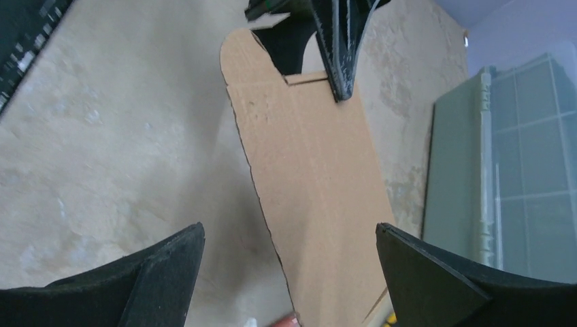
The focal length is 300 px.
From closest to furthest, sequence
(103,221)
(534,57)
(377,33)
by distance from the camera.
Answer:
(103,221), (534,57), (377,33)

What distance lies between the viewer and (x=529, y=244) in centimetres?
33.0

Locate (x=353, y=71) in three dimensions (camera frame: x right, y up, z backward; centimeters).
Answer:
(4.5, 7.4, -22.6)

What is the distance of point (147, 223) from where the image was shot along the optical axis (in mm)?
264

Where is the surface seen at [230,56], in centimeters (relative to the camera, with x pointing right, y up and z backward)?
(-3.5, 6.0, -16.0)

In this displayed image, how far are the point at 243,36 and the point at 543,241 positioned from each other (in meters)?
0.38

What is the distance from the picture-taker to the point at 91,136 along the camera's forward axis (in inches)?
10.13

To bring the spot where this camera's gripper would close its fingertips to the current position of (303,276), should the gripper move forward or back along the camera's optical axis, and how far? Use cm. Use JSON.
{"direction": "forward", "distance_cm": 2.4}

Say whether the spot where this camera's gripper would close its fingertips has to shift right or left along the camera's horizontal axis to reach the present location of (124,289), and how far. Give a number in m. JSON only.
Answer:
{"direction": "left", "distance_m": 0.043}

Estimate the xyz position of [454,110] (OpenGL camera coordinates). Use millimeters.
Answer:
(284, 101, -520)

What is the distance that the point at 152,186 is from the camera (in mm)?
274

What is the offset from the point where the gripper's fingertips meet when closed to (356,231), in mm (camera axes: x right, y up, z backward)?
(47, -20, -64)

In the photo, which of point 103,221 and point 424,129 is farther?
point 424,129

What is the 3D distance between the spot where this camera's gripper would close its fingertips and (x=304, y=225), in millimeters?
33

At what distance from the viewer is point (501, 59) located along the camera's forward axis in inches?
27.34

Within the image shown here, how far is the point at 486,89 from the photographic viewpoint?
0.47 m

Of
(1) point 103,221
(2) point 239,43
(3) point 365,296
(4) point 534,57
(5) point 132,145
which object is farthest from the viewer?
(4) point 534,57

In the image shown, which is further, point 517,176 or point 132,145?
point 517,176

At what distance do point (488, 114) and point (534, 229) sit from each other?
0.619ft

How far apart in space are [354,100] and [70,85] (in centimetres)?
24.8

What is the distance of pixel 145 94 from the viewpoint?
11.48 inches

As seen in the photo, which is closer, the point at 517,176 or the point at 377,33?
the point at 517,176

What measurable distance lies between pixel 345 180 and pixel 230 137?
16.4 cm

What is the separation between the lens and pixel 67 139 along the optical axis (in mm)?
247

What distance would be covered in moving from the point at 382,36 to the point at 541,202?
37.7cm

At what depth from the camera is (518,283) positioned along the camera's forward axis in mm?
64

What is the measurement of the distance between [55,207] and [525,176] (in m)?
0.50
